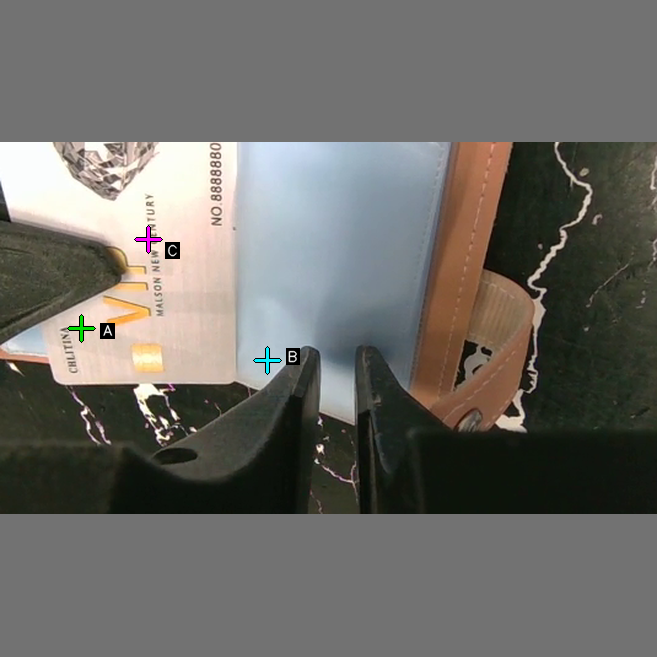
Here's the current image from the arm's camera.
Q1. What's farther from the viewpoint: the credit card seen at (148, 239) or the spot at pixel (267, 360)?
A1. the spot at pixel (267, 360)

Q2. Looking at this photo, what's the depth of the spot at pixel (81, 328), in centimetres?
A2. 15.4 centimetres

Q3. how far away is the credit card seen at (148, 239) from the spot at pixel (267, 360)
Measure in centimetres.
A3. 4.9 centimetres

